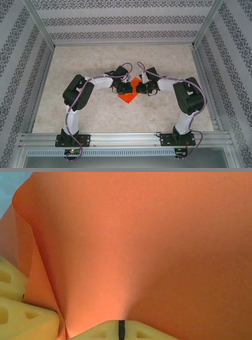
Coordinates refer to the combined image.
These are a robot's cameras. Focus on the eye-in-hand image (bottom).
the sheet near (194, 207) offset left or right of the jaws = right by 0.8 in
vertical error from the gripper's centerline to the sheet near (194, 207), wrist view = up by 1.9 in
